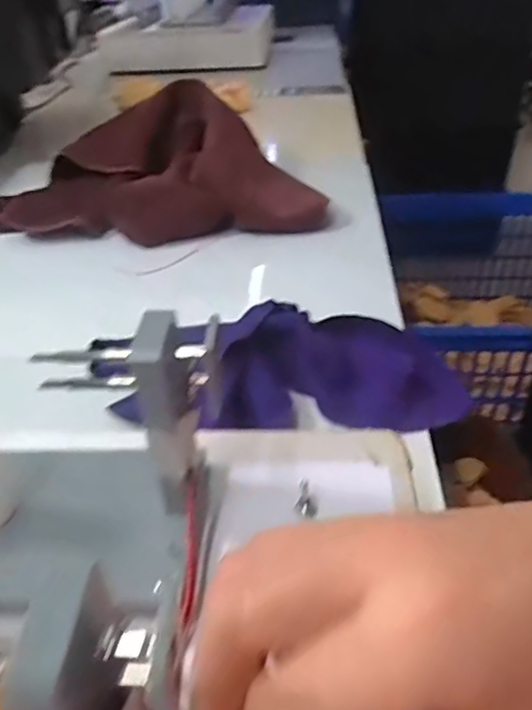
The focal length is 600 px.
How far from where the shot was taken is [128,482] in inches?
9.19

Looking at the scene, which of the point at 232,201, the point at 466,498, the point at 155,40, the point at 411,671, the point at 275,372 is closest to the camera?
the point at 411,671

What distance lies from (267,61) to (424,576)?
3.888 feet

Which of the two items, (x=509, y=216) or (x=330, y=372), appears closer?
(x=330, y=372)

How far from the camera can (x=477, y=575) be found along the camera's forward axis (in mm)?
145

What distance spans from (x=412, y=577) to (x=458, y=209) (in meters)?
1.416

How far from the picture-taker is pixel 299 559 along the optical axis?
15.3 cm

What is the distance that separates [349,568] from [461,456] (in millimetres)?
1017

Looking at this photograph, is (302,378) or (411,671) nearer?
(411,671)

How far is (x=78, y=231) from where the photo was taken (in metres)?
0.576

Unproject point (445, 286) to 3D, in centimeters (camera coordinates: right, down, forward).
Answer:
(46.4, -17.7, 154.8)

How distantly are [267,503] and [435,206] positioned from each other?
1.333 m

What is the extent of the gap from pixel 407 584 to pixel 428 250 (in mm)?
1455

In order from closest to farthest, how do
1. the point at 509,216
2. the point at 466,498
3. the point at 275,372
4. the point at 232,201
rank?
the point at 275,372 < the point at 232,201 < the point at 466,498 < the point at 509,216

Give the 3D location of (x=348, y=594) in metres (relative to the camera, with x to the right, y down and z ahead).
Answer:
(0.020, 0.058, 0.144)

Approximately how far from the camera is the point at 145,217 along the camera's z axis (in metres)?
0.572

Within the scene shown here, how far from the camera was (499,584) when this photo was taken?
14.4 cm

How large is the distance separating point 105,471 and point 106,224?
15.53 inches

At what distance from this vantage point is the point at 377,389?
1.232 feet

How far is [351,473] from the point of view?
0.801 feet

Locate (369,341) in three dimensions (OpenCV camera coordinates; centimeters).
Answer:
(7.0, -0.9, 40.4)

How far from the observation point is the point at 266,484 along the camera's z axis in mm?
242

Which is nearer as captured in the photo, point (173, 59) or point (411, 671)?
point (411, 671)
